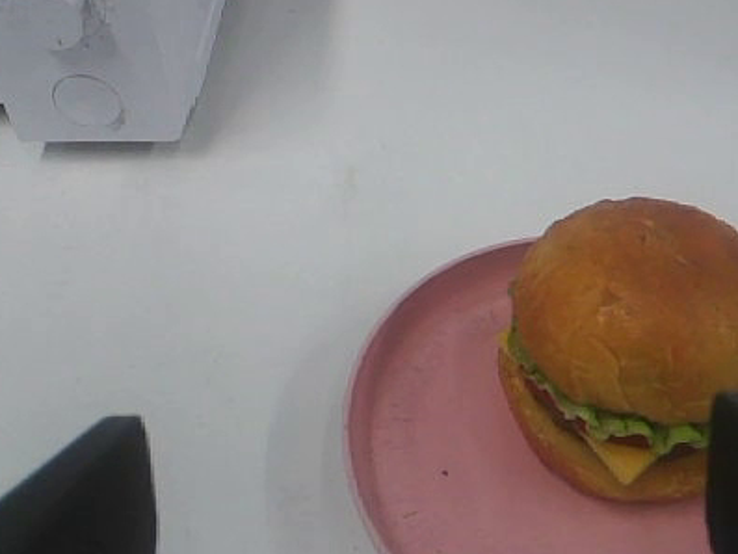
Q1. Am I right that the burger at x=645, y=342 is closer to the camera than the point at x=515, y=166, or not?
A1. Yes

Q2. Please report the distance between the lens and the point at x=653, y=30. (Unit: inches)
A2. Approximately 23.9 in.

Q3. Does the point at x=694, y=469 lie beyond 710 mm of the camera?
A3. No

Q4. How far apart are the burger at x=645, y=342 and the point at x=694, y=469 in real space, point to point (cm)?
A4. The distance is about 6.6 cm.

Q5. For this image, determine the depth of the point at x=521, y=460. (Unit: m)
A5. About 0.399 m from the camera.

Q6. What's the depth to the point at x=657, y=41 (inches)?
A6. Maybe 23.6 in.

